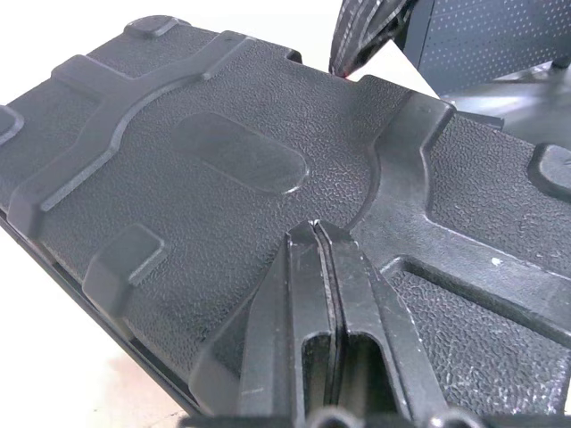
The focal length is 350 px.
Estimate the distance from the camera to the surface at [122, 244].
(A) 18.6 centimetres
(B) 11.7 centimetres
B

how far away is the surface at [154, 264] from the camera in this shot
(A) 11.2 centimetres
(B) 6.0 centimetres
A

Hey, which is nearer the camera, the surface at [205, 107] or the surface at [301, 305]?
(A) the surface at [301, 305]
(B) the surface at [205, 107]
A

